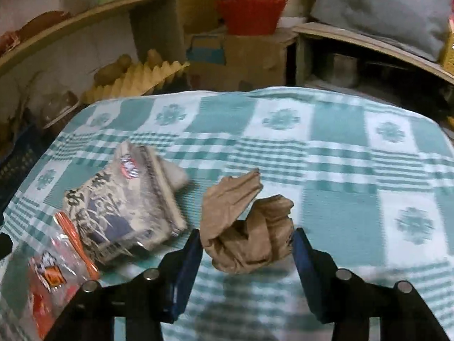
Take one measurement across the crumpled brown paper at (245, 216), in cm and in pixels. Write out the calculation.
True size: about 4.8 cm
Edge pixels: (236, 177), (257, 268)
Apparent size = sqrt((257 - 236)^2 + (268 - 177)^2) = 93 px
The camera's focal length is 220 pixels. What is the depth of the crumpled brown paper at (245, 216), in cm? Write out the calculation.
Depth = focal length * true size / apparent size = 220 * 4.8 / 93 = 11.4 cm
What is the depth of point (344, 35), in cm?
47.9
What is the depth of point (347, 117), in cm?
27.3
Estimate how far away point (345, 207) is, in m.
0.180
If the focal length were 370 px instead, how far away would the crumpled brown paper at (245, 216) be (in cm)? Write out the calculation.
Depth = focal length * true size / apparent size = 370 * 4.8 / 93 = 19.1 cm
